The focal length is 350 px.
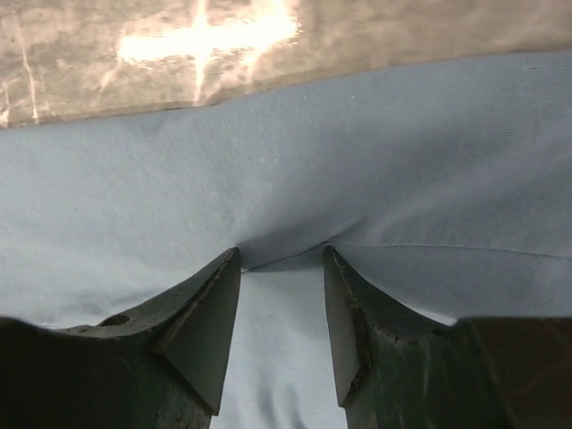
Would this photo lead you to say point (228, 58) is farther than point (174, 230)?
No

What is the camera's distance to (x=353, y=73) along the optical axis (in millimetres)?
118

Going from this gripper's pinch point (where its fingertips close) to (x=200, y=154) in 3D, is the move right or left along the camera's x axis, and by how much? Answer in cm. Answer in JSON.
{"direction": "left", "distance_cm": 3.2}

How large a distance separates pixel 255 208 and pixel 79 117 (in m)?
0.085

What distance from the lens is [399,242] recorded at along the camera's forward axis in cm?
14.0

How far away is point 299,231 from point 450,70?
0.080 meters

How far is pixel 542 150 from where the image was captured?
114mm

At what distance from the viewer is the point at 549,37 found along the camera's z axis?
102mm

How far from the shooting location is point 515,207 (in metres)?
0.125

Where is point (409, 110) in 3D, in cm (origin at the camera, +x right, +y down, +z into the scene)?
(3.9, -3.4, 11.8)

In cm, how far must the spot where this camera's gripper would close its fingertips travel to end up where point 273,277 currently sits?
1.7

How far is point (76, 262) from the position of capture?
0.580 ft

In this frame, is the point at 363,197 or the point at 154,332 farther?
the point at 363,197

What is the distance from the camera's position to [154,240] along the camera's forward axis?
0.163 m

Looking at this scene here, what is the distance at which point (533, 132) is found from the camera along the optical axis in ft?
0.369

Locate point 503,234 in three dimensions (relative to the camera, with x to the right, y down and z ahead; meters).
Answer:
(0.079, 0.008, 0.130)

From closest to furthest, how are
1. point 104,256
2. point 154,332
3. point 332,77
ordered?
point 154,332, point 332,77, point 104,256

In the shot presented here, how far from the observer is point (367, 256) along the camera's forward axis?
0.146 metres

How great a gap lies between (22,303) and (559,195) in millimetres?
266

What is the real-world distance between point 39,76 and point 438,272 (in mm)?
184

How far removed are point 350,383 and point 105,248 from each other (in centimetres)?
13.8

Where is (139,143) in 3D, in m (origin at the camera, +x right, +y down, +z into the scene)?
(-0.064, -0.029, 0.147)

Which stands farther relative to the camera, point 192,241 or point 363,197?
point 192,241

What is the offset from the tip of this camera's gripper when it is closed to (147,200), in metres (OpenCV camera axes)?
(-0.059, -0.024, 0.007)

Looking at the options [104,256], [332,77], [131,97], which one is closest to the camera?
[332,77]

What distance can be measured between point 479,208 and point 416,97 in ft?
0.155

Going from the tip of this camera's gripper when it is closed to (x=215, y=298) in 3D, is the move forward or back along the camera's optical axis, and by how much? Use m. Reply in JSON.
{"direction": "back", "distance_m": 0.045}
